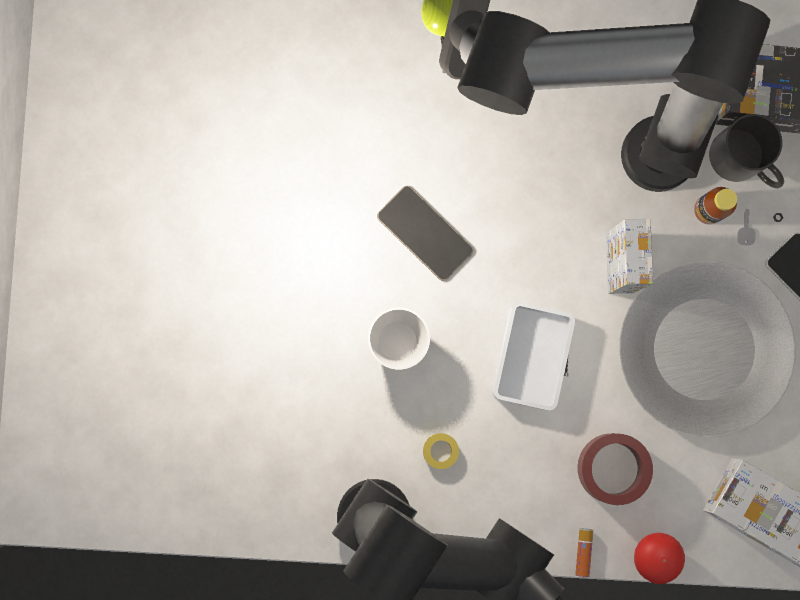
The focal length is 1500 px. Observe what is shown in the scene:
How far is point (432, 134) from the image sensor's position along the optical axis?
2285 mm

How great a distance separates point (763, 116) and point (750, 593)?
1.215 metres

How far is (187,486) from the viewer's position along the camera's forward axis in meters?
2.235

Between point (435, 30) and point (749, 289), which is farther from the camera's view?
point (749, 289)

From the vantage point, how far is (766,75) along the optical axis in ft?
7.237

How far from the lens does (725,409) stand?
88.69 inches

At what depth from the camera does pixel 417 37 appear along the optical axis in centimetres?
229.6

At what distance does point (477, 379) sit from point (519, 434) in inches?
4.08

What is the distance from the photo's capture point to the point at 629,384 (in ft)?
7.339

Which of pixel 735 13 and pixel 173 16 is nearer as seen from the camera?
pixel 735 13

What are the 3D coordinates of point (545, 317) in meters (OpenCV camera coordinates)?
(0.219, 0.026, 2.264)

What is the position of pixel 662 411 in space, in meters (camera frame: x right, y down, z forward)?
(0.392, 0.166, 2.241)

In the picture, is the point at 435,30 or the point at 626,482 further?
the point at 626,482

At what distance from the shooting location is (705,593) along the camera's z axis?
3.027 meters

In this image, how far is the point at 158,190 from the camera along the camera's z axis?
2.269m

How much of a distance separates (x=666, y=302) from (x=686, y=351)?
0.080 m

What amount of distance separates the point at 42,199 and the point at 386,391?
1.948 feet
